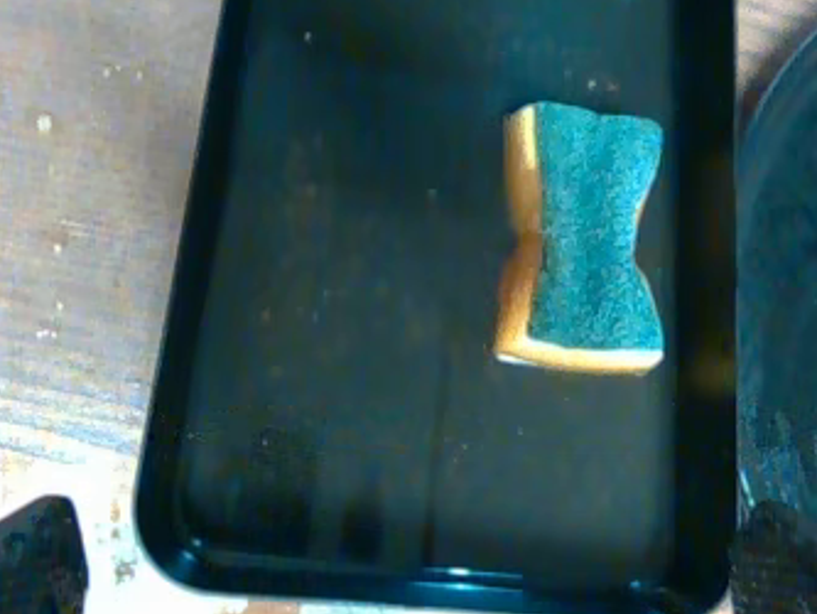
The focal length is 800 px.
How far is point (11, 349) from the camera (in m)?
0.263
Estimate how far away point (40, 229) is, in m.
0.274
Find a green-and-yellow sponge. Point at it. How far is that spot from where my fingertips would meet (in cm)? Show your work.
Where the fingertips would meet: pixel (403, 542), depth ≈ 9.5 cm
Green-and-yellow sponge: pixel (582, 158), depth ≈ 28.5 cm
Forward = object depth − fingertip depth = 28.5 − 9.5 = 19.0 cm
Right of the fingertips ≈ 6.2 cm
Down from the fingertips ≈ -7.0 cm
Distance = √(forward² + right² + down²) = √(19.0² + 6.2² + (-7.0)²) = 21.2 cm
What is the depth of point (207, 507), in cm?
25.9
